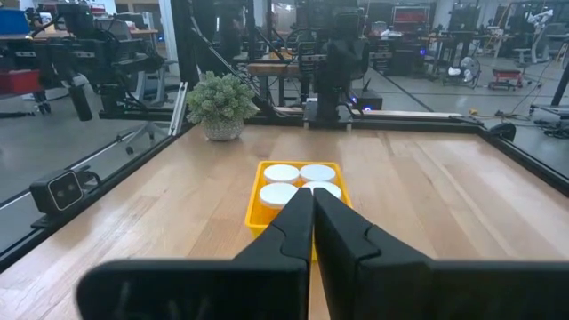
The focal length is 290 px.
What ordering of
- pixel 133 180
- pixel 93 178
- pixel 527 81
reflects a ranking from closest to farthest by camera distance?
pixel 93 178
pixel 133 180
pixel 527 81

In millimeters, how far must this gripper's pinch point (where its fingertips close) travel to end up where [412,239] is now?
288

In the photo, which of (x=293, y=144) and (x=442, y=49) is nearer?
(x=293, y=144)

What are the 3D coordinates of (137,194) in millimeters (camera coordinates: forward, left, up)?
(440, 224, -55)

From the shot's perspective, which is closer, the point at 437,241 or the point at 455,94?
the point at 437,241

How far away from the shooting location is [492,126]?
66.0 centimetres

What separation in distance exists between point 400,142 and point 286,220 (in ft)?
2.021

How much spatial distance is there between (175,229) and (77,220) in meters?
0.138

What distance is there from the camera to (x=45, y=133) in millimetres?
2766

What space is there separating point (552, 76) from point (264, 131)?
5142mm

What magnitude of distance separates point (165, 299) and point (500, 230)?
44.2cm

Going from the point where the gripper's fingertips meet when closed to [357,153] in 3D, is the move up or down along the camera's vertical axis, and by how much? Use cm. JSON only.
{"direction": "up", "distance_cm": 2.9}

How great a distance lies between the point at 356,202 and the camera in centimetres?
42.0

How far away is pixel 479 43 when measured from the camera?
13.842ft

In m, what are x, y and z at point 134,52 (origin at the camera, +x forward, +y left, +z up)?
(0.770, 0.399, 0.284)

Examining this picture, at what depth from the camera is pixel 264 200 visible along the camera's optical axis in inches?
11.90

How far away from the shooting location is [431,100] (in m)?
4.021

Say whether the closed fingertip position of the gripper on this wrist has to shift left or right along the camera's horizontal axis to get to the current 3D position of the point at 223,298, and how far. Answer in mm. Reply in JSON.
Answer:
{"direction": "left", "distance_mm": 18}

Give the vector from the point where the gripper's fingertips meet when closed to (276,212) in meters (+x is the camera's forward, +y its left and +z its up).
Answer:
(0.195, 0.018, -0.038)

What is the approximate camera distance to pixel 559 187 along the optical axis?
448mm

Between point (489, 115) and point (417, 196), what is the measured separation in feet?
12.659

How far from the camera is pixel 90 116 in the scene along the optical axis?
0.691 metres

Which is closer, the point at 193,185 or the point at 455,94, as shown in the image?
the point at 193,185

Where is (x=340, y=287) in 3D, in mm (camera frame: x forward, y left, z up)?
(73, -14, -33)

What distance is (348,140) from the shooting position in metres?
0.653

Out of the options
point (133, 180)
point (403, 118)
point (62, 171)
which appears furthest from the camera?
point (403, 118)

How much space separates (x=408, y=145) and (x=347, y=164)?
179mm
